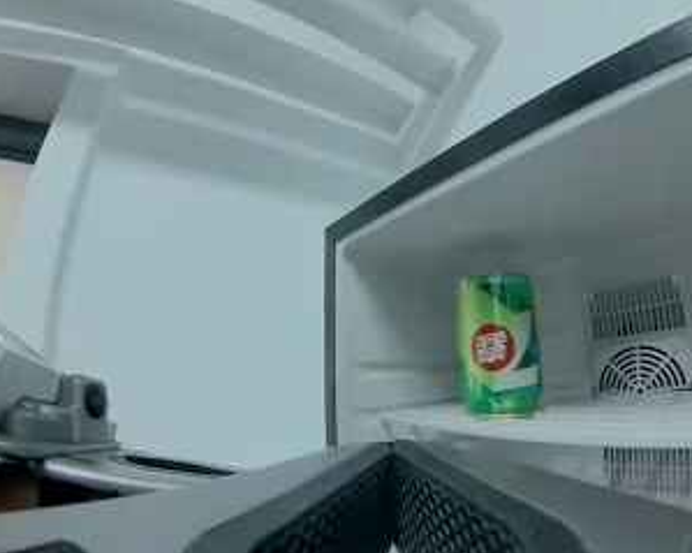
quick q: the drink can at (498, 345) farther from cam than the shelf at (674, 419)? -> yep
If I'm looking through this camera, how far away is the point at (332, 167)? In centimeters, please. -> 110.7
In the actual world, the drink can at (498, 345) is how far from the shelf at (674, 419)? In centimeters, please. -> 12.3
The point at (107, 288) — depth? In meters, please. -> 0.730
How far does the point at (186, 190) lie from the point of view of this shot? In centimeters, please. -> 87.5
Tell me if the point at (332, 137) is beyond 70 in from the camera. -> nope
